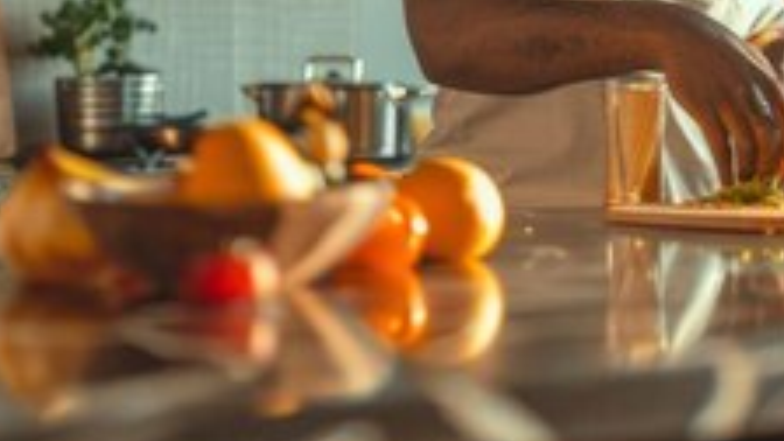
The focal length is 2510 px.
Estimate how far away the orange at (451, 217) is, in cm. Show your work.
Opposite edges: (396, 192), (501, 192)
Physical size ≈ 6.3 cm
Size in the image = 501 - 396 = 105 px
Distance from the camera = focal length · physical size / size in the image = 2510 · 6.3 / 105 = 150.6 cm
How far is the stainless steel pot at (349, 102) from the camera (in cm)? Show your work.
Opposite edges: (242, 85), (411, 159)
Physical size ≈ 27.1 cm
Size in the image = √((411 - 242)² + (159 - 85)²) = 184 px
Distance from the camera = focal length · physical size / size in the image = 2510 · 27.1 / 184 = 369.7 cm
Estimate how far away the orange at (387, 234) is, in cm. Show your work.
Opposite edges: (410, 199), (354, 271)
Physical size ≈ 5.1 cm
Size in the image = √((410 - 354)² + (271 - 199)²) = 91 px
Distance from the camera = focal length · physical size / size in the image = 2510 · 5.1 / 91 = 140.7 cm
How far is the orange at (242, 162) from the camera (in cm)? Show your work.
Opposite edges: (177, 186), (322, 176)
Physical size ≈ 7.2 cm
Size in the image = √((322 - 177)² + (186 - 176)²) = 145 px
Distance from the camera = focal length · physical size / size in the image = 2510 · 7.2 / 145 = 124.6 cm
